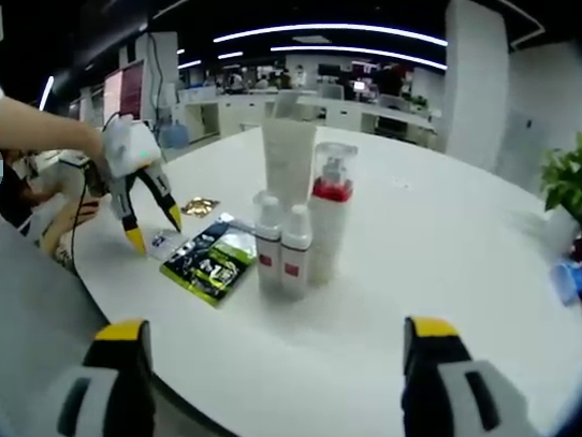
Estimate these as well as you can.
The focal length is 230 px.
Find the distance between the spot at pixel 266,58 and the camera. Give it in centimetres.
Along the camera's viewing axis, the spot at pixel 266,58 is 461.0 centimetres out.
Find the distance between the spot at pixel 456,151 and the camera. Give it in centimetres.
Along the camera's viewing axis, the spot at pixel 456,151 is 199.0 centimetres out.
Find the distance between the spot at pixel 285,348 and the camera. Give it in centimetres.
Along the camera's viewing axis, the spot at pixel 285,348 is 20.0 centimetres out.
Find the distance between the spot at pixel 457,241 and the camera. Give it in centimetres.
Along the camera's viewing axis, the spot at pixel 457,241 is 34.7 centimetres out.
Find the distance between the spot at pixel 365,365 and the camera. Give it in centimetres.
Along the camera's viewing axis, the spot at pixel 365,365 is 18.1 centimetres out.
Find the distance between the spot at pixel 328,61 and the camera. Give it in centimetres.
Along the camera's viewing axis, the spot at pixel 328,61 is 461.6 centimetres out.
